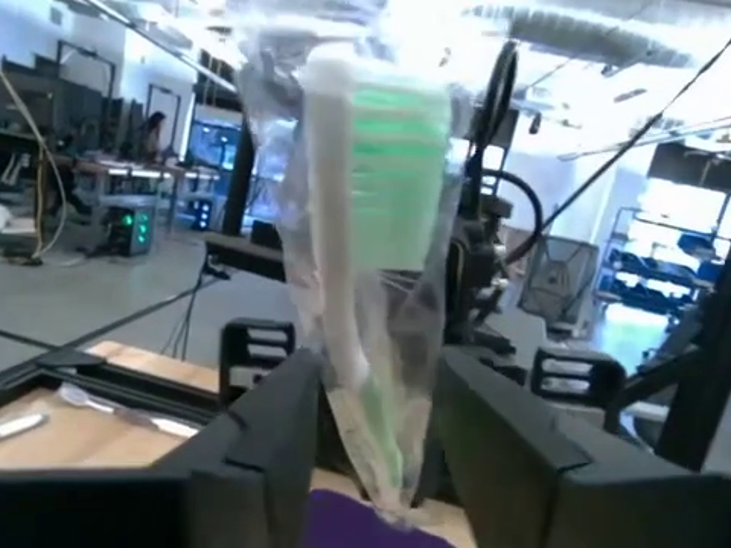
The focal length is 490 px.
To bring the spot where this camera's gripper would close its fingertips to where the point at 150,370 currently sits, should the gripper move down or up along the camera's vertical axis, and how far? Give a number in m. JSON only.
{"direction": "down", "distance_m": 0.114}

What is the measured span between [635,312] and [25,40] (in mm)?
6429

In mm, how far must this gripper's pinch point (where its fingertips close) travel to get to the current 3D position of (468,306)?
144

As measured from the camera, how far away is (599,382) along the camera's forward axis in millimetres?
232

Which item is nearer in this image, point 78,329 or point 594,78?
point 78,329

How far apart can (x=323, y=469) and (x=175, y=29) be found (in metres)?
5.493

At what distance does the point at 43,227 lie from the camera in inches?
157.22

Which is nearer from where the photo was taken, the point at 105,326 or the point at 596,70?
the point at 105,326

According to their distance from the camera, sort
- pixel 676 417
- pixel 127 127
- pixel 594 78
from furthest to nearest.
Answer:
pixel 127 127 > pixel 594 78 > pixel 676 417

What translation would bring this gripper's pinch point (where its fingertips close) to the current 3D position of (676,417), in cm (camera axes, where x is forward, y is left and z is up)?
(42.0, -31.9, -12.9)

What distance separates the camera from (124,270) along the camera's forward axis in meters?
4.188

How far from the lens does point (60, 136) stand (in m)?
3.970

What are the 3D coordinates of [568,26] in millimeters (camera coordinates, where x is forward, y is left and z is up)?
(3811, -1513, 1854)

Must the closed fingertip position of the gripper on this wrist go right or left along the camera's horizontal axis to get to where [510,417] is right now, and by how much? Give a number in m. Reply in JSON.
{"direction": "right", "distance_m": 0.020}

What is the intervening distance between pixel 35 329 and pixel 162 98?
10.371 feet

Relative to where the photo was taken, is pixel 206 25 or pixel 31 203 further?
pixel 206 25

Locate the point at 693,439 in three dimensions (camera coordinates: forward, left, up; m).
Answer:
(0.527, -0.335, -0.170)

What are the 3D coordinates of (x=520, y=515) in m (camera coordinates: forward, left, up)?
(0.070, -0.021, -0.034)

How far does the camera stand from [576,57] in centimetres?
406.7

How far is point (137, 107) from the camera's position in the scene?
4901mm

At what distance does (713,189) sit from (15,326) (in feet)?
17.594

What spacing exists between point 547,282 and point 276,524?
12.511ft

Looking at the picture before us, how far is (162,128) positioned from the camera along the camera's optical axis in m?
4.967

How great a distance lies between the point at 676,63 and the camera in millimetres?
4012

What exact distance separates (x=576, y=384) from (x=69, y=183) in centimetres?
488.7

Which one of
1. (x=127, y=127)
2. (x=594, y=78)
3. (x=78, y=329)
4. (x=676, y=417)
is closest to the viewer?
(x=676, y=417)

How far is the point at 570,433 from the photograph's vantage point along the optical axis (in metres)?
0.070
